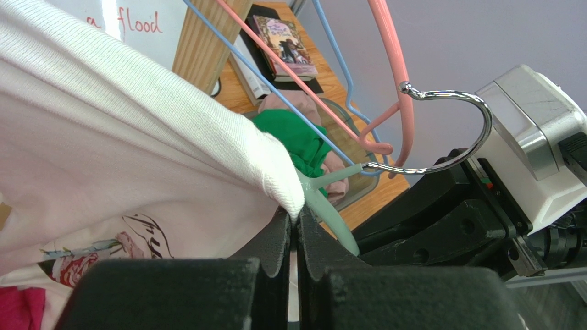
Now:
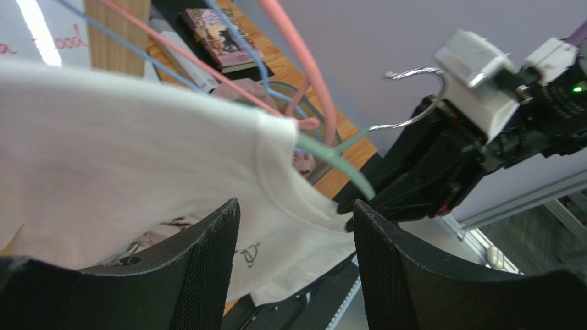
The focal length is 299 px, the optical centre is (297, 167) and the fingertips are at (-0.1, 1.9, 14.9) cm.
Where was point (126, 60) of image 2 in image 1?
[213, 51]
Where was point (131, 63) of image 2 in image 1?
[216, 55]
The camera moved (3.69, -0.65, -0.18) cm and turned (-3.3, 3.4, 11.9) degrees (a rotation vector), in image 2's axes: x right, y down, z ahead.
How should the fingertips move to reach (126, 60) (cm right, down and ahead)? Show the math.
In image 1: (213, 51)
Lens distortion: small
Without the rotation = (213, 51) rotated by (3.3, -3.4, -11.9) degrees = (166, 51)
Disparity in x = 166 − 126 = 40 px
Pixels from centre = 166 − 297 = -131 px
Depth = (focal length × move right − pixels from centre × move ahead) / disparity = (299 × 3.69 − (-131) × (-0.18)) / 40 = (1103.31 − 23.58) / 40 = 1079.73 / 40 = 27.0 cm
Right of the camera ≈ -15.7 cm
Down from the camera ≈ -9.9 cm
From the fingertips = (right, down, depth) − fingertips = (-15.7, -9.9, 27.0) − (-0.1, 1.9, 14.9) = (-15.6, -11.8, 12.1) cm
Between the fingers? no
